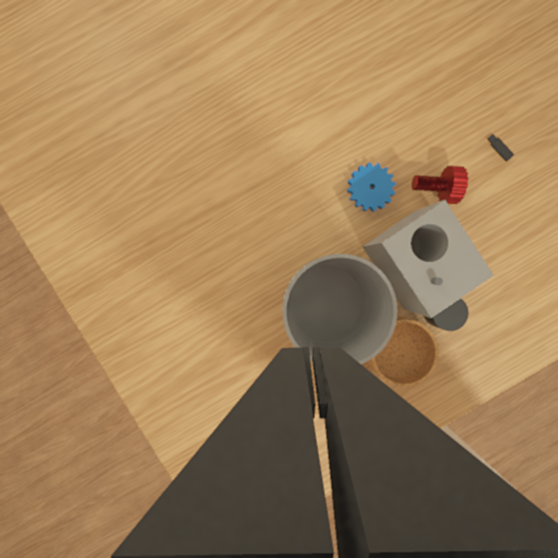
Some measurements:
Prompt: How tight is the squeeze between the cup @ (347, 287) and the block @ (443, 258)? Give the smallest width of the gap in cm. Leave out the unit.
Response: 2

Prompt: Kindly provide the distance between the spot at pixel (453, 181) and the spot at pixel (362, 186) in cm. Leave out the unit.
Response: 9

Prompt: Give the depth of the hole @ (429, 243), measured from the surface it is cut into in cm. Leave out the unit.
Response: 6

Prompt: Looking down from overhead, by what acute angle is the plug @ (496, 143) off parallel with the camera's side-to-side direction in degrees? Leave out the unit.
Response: 46

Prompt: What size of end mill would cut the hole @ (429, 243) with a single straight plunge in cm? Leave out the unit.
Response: 3

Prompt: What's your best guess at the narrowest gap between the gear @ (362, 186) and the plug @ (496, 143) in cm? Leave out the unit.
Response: 11

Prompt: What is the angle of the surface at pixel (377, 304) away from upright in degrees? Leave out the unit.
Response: 4

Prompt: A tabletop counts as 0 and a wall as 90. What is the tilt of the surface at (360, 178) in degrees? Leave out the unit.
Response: 1

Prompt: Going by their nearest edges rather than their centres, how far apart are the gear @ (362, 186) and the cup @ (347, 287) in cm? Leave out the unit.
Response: 6

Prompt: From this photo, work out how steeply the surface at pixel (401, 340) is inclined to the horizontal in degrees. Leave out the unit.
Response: 0

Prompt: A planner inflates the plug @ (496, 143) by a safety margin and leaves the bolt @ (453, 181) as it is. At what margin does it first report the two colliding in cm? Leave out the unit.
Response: 5

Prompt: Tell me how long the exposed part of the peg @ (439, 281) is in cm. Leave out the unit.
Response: 1

